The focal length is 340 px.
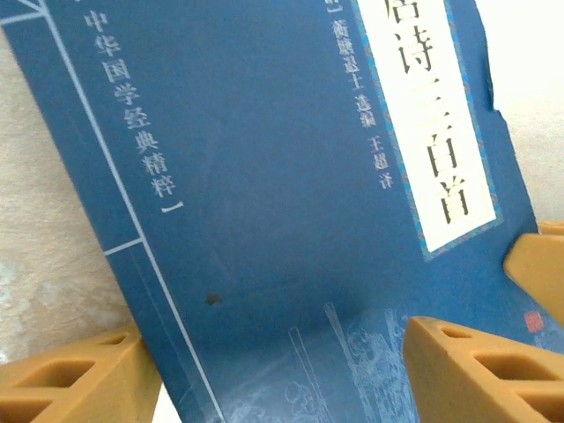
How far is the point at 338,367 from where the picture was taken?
0.321 ft

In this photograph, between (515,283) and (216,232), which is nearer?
(216,232)

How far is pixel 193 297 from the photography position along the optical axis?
3.20 inches

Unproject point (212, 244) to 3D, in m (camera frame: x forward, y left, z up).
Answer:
(0.083, 0.016, -0.008)

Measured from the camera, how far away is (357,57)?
0.097 m

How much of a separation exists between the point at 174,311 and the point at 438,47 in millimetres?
108

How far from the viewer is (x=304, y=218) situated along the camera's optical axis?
9.2 cm

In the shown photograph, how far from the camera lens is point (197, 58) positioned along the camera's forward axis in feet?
0.263

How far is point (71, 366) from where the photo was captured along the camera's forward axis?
73 mm

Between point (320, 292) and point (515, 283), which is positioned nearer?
point (320, 292)

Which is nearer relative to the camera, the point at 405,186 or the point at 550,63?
the point at 405,186

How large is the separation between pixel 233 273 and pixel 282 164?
0.100 ft

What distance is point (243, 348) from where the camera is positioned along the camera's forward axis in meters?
0.087

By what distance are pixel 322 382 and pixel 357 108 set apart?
0.078m

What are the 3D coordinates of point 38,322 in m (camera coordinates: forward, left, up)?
(0.084, 0.059, -0.028)

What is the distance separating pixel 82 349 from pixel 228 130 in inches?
2.32

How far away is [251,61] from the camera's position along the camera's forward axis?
85mm

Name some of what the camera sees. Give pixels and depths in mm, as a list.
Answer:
- cover (248, 176): 86 mm
